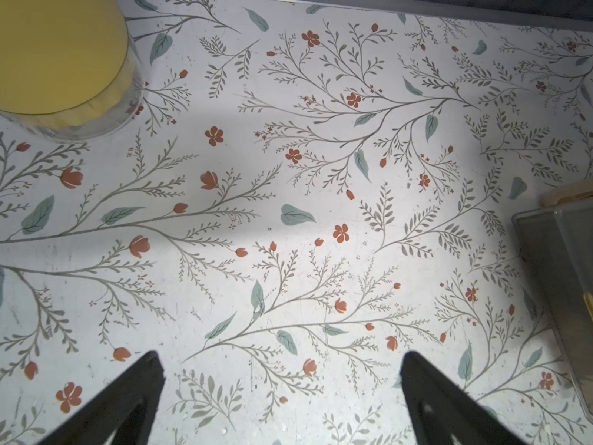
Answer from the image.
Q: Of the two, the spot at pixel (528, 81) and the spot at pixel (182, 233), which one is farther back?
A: spot at pixel (528, 81)
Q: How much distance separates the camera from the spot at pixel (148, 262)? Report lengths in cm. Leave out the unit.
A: 18.9
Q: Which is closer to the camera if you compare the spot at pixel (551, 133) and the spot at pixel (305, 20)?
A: spot at pixel (305, 20)
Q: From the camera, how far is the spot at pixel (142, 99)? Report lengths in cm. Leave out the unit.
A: 21.0
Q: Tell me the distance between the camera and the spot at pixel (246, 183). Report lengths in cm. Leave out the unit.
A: 21.9
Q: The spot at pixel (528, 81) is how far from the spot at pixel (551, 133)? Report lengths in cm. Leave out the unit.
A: 6.7
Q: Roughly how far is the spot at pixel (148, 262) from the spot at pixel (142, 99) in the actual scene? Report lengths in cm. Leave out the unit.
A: 13.3
